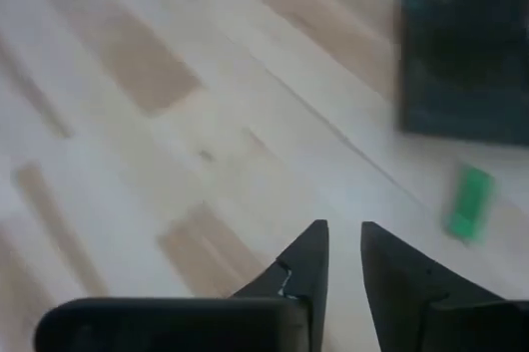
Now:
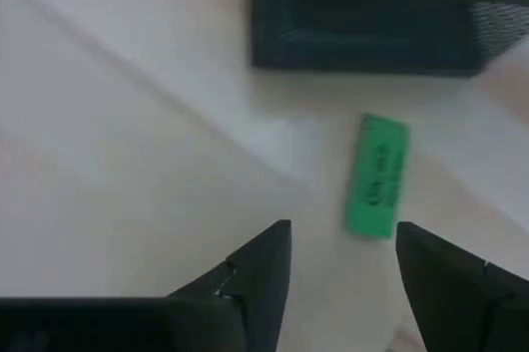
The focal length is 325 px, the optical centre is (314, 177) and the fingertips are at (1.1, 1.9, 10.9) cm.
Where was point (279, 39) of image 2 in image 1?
[414, 113]
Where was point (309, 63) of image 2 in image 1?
[431, 132]
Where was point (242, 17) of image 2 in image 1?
[392, 103]
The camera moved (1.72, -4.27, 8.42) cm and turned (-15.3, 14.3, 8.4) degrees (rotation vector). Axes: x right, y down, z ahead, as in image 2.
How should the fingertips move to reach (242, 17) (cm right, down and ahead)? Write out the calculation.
In image 1: (392, 103)
Lens distortion: small
Without the rotation = (392, 103) rotated by (15.3, -14.3, -8.4) degrees = (294, 1)
Disparity in x = 294 - 242 = 52 px
Pixels from centre = 294 - 314 = -20 px
Depth = (focal length * move right - pixels from centre * move ahead) / disparity = (325 * 1.72 - (-20) * 8.42) / 52 = (559 - (-168.4)) / 52 = 727.4 / 52 = 14.0 cm
Right of the camera = (x - centre x) * depth / focal length = (242 - 314) * 14.0 / 325 = -3.1 cm
Down from the camera = (y - centre y) * depth / focal length = (17 - 177) * 14.0 / 325 = -6.9 cm
Offset = (right, down, depth) - fingertips = (-3.1, -6.9, 14.0) - (1.1, 1.9, 10.9) = (-4.2, -8.8, 3.1) cm
Would the fingertips close on that exact spot? no
